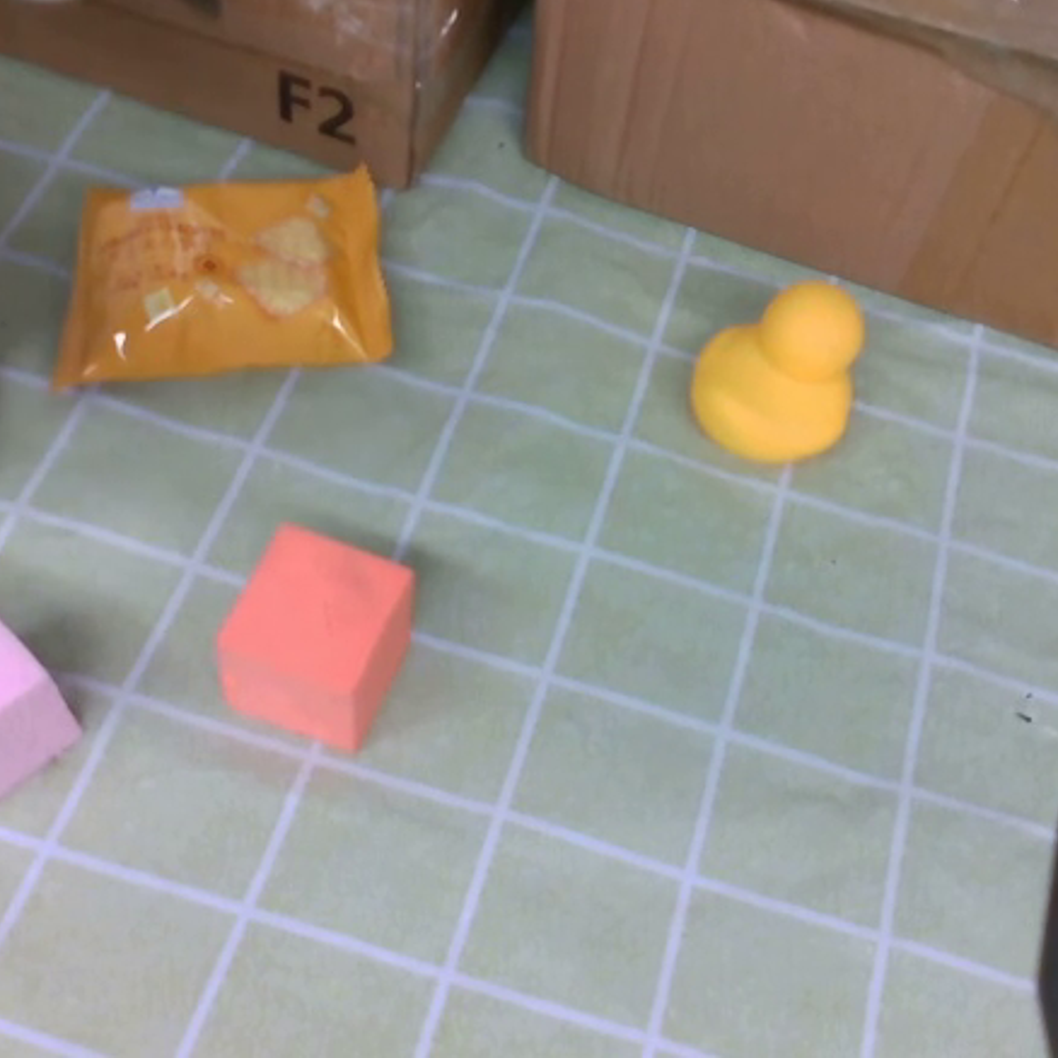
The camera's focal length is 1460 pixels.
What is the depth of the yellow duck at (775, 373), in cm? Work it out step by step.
Actual size ~ 5.0 cm
Edge pixels: (758, 462), (792, 286)
Size in the image = sqrt((792 - 758)**2 + (462 - 286)**2) = 179 px
Distance from the camera = focal length * actual size / size in the image = 1460 * 5.0 / 179 = 40.8 cm
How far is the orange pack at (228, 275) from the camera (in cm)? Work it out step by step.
Actual size ~ 8.4 cm
Edge pixels: (73, 289), (378, 263)
Size in the image = sqrt((378 - 73)**2 + (289 - 263)**2) = 306 px
Distance from the camera = focal length * actual size / size in the image = 1460 * 8.4 / 306 = 40.1 cm
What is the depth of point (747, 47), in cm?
41.1
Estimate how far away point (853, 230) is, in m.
0.453
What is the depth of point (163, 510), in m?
0.389
